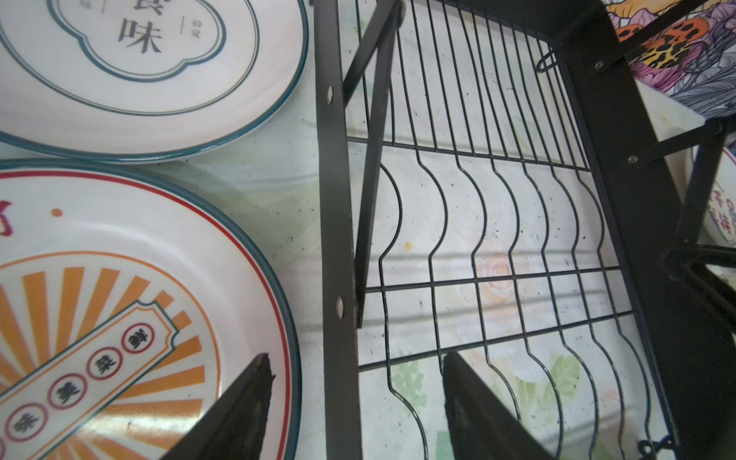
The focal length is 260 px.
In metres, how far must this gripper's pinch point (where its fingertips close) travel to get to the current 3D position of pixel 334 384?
0.026

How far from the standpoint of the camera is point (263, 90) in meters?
0.164

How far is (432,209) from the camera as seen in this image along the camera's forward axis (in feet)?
0.631

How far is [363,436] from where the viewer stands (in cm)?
14.9

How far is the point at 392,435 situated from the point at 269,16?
0.271 meters

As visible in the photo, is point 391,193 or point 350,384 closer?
point 350,384

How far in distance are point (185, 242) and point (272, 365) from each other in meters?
0.074

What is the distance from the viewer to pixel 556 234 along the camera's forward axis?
9.28 inches

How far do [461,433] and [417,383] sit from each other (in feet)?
0.297

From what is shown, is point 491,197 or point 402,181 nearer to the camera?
point 402,181

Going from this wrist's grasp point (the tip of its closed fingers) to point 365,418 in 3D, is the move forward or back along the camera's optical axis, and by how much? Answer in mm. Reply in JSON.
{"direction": "forward", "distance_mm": 58}

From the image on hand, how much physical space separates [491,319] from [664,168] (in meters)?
0.187

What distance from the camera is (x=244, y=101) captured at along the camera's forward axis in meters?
0.162

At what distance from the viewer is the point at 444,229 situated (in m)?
0.193

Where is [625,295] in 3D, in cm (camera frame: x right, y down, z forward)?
(25.4, 6.6, 24.6)

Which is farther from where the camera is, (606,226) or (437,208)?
(606,226)

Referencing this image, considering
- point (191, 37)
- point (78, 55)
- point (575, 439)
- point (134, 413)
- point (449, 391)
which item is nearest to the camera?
point (449, 391)

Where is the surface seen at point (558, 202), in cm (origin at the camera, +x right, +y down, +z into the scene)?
(19.2, -1.7, 24.8)

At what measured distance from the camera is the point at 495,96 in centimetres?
25.2

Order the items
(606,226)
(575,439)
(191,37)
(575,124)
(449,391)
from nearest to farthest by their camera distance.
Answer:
(449,391) < (191,37) < (575,439) < (606,226) < (575,124)

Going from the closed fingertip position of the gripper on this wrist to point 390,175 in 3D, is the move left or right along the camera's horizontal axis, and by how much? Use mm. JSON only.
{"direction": "right", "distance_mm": 23}

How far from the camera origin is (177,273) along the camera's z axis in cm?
13.4

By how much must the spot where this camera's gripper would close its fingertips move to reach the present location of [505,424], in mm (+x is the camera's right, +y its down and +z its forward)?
(37, -4, -31)

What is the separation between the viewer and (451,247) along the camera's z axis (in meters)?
0.191

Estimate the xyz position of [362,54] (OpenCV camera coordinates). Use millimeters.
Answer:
(2, -63, 105)

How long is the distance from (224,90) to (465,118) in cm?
19.0

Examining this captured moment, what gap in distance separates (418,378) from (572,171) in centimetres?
25.3
